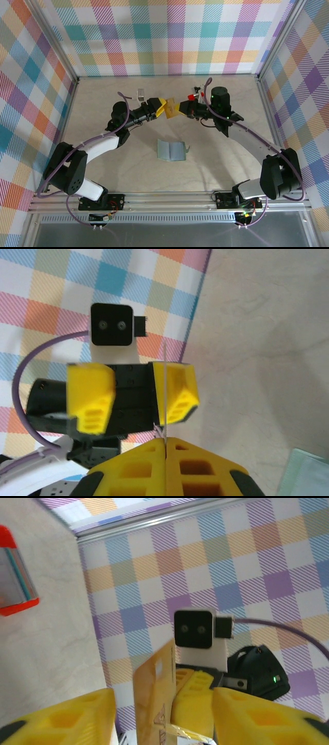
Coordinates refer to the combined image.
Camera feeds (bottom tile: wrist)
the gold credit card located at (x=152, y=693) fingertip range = 1 centimetre
